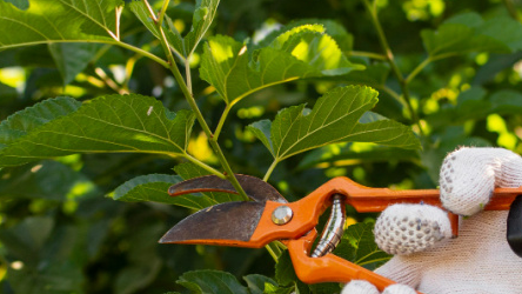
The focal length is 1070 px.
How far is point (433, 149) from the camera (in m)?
0.759
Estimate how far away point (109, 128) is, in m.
0.567
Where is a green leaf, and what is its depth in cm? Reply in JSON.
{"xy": [85, 132], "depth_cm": 56.2}
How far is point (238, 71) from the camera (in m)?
0.578
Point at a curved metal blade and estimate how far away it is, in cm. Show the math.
Position in the image: (227, 187)
Endpoints: (168, 187), (281, 194)
Span in the image = sqrt((281 - 168)^2 + (194 - 187)^2) = 113 px
Real span: about 6.4 cm
Distance from the camera = focal length * real span / span in the image = 1070 * 6.4 / 113 = 60.6 cm
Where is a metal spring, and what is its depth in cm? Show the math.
Position in the image: (332, 228)
Endpoints: (319, 256), (342, 195)
Span in the image = sqrt((342 - 319)^2 + (256 - 195)^2) = 65 px
Real span: about 3.5 cm
Distance from the camera = focal length * real span / span in the image = 1070 * 3.5 / 65 = 57.6 cm
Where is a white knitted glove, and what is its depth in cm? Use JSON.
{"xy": [490, 259], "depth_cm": 58.9}
